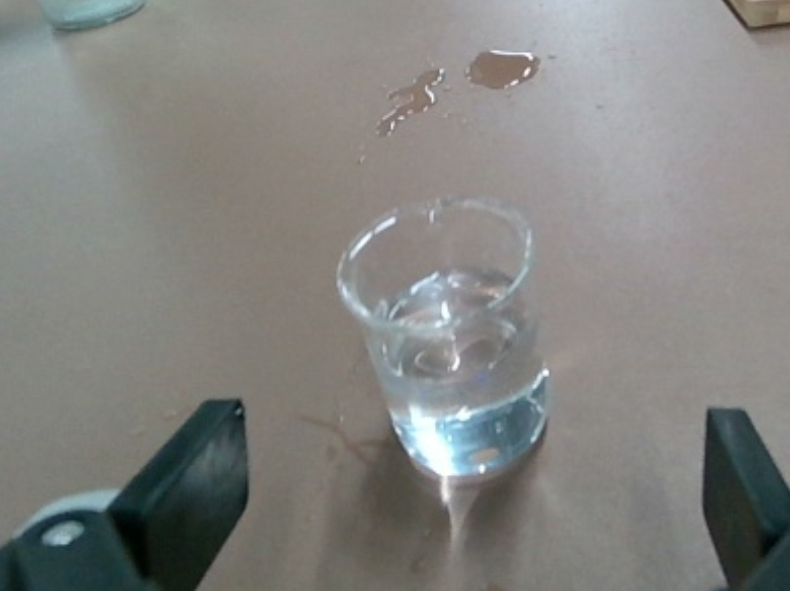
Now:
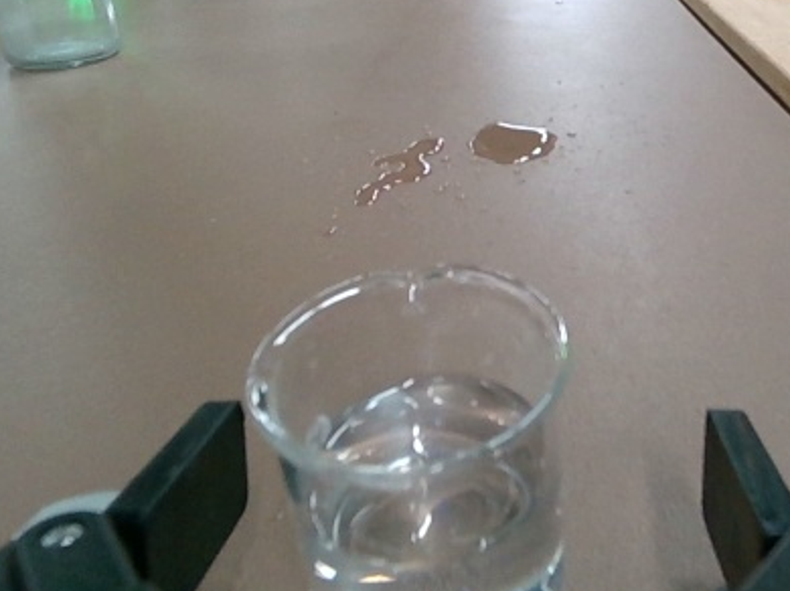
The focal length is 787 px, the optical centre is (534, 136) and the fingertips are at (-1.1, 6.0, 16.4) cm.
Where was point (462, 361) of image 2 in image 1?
[469, 257]
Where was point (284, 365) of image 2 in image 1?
[357, 270]
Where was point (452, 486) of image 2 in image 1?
[469, 337]
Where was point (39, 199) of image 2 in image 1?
[118, 153]
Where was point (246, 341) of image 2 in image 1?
[315, 260]
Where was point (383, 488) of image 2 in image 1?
[427, 338]
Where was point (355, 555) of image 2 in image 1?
[414, 378]
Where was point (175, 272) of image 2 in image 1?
[244, 209]
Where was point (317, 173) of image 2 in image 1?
[341, 109]
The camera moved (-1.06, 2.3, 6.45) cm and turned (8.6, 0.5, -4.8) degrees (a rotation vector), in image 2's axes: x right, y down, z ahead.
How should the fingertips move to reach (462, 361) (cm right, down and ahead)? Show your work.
Match in image 1: (469, 257)
Lens distortion: small, but there's too little parallax to triangulate reliably
Estimated depth ≈ 21.0 cm
Right of the camera = (x − centre x) × depth ÷ focal length = (462 − 534) × 21.0 ÷ 787 = -1.9 cm
Down from the camera = (y − centre y) × depth ÷ focal length = (361 − 136) × 21.0 ÷ 787 = 6.0 cm
From the fingertips = (right, down, depth) − fingertips = (-1.9, 6.0, 21.0) − (-1.1, 6.0, 16.4) = (-0.8, 0.0, 4.6) cm
Between the fingers? no
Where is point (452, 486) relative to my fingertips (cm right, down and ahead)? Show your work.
Match in image 1: (469, 337)
Lens distortion: small, but there's too little parallax to triangulate reliably
Estimated depth ≈ 16.2 cm
Right of the camera = (x − centre x) × depth ÷ focal length = (452 − 534) × 16.2 ÷ 787 = -1.7 cm
Down from the camera = (y − centre y) × depth ÷ focal length = (486 − 136) × 16.2 ÷ 787 = 7.2 cm
From the fingertips = (right, down, depth) − fingertips = (-1.7, 7.2, 16.2) − (-1.1, 6.0, 16.4) = (-0.6, 1.2, -0.2) cm
Between the fingers? maybe
